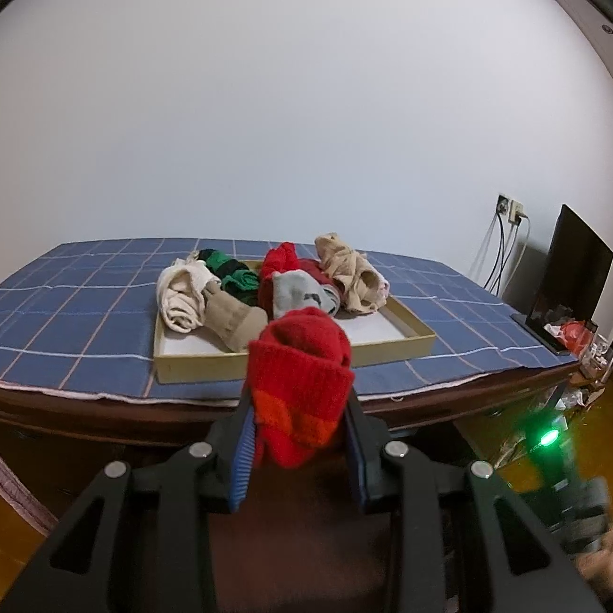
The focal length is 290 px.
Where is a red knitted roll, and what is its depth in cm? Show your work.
Location: (302, 373)
Edge pixels: (251, 393), (353, 381)
Size in pixels = sqrt((353 - 251)^2 + (393 - 381)^2) = 103 px
Real size ≈ 3.9 cm
Depth = focal length * real size / size in pixels = 290 * 3.9 / 103 = 11.0 cm
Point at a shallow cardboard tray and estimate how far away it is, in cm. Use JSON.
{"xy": [199, 368], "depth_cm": 23.2}
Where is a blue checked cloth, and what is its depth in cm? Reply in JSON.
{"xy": [57, 321], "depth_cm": 27.5}
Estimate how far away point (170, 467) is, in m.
0.070
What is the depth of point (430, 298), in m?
0.524
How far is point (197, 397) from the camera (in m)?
0.223
